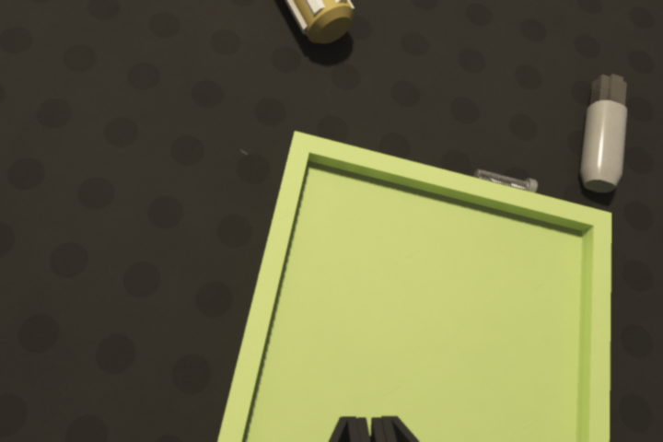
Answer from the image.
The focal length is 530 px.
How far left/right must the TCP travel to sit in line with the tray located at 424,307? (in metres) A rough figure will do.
0.03 m to the right
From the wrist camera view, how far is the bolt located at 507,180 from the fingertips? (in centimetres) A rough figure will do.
13 cm
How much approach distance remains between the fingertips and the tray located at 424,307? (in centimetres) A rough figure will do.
7 cm
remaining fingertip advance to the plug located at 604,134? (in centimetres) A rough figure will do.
12 cm
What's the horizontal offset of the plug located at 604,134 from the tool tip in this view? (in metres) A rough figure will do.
0.11 m to the right
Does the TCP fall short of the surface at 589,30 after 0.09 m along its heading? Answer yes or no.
yes
